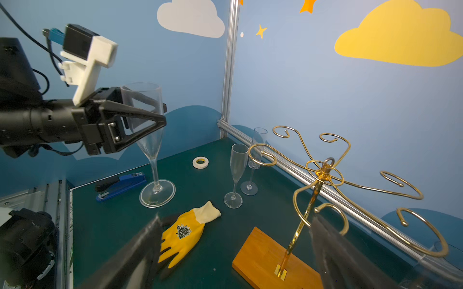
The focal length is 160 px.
Q: Sideways distance, fingertips to the champagne flute at column 238, row 158? A rough figure will do. Reply in plain English.
A: Estimate: 2 centimetres to the right.
Q: Along the approach axis only, how far from the fingertips to the champagne flute at column 238, row 158? A rough figure will do. Reply in plain English.
A: 35 centimetres.
